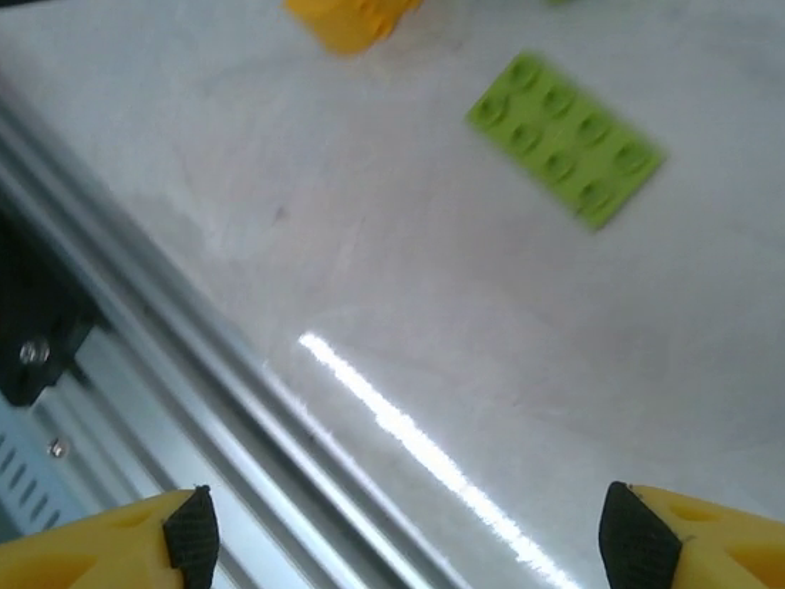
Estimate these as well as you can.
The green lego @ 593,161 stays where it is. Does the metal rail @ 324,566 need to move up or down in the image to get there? up
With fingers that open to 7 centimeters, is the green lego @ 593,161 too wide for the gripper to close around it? no
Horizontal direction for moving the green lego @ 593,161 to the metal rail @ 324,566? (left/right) left
